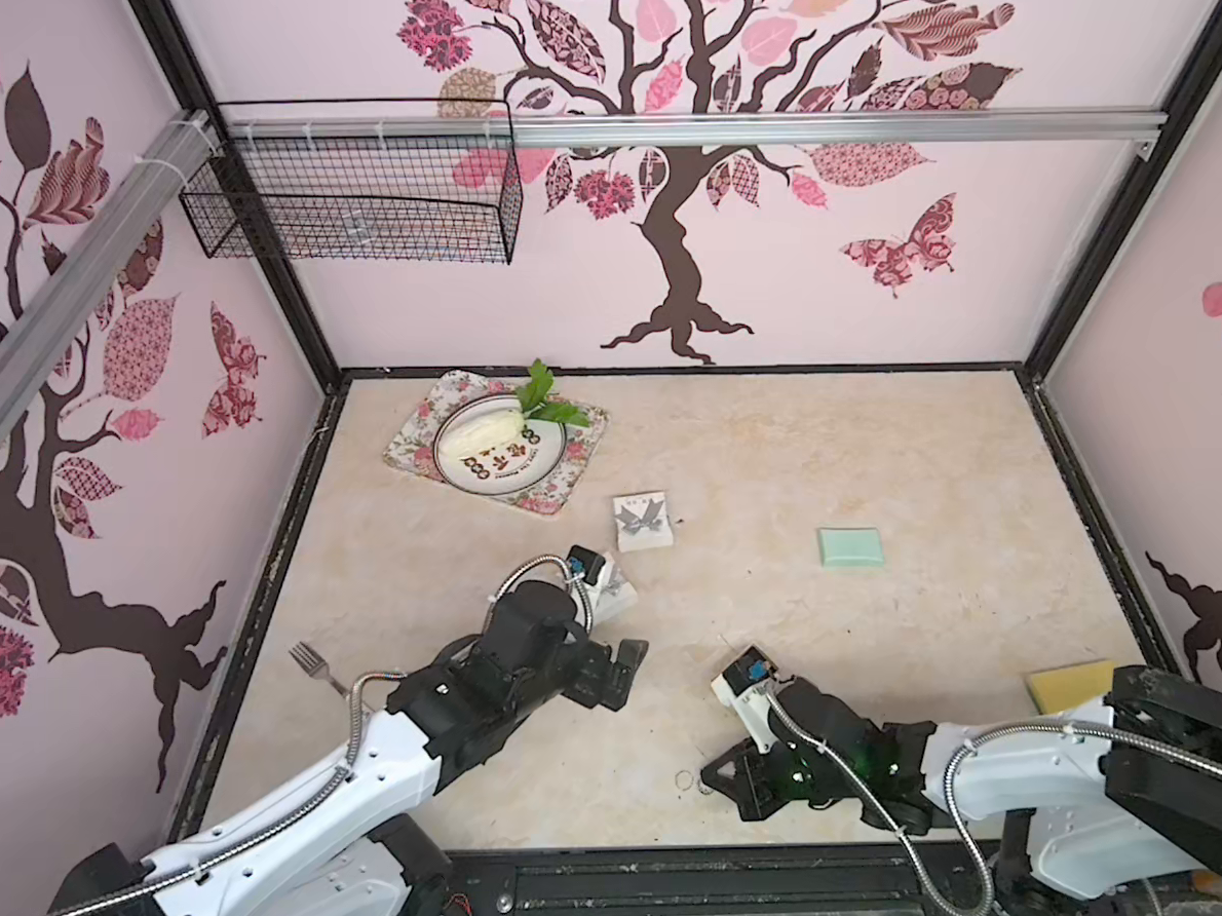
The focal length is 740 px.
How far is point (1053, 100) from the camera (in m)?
0.95
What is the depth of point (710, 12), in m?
0.86
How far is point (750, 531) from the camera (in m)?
1.04
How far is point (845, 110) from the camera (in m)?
0.95
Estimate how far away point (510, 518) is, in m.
1.05
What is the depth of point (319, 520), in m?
1.05
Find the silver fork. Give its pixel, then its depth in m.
(301, 652), 0.914 m
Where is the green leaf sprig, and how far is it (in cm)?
(533, 397), 115.1 cm
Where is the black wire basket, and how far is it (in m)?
(301, 180), 0.966 m
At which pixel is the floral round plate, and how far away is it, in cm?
(491, 447), 110.8 cm
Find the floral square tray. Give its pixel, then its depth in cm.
(550, 494), 107.2 cm
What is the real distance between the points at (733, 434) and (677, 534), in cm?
21.2
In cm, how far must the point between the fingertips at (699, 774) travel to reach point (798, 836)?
12.0
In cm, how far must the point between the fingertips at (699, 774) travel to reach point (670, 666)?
13.5
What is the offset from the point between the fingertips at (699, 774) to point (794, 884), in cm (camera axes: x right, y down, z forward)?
9.6, 9.4, -4.5
